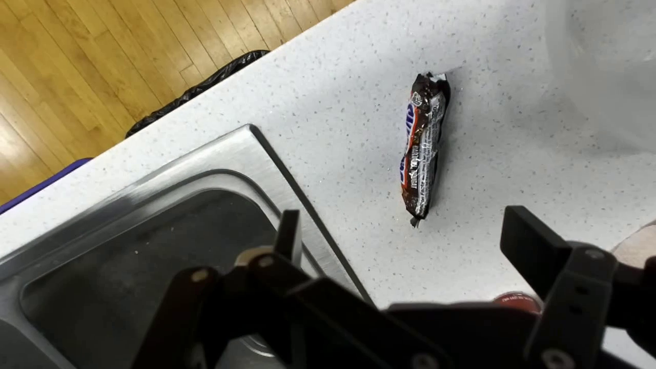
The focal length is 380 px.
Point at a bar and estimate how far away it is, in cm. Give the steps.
Position in the image: (423, 148)
Opposite edges: (409, 213), (433, 75)
Apparent size = √((433 - 409)² + (213 - 75)²) = 140 px
Actual size ≈ 12.1 cm
Depth = focal length × actual size / apparent size = 380 × 12.1 / 140 = 32.8 cm
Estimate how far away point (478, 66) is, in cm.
31.6
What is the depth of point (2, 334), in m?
0.47
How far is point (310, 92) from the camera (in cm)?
33.3
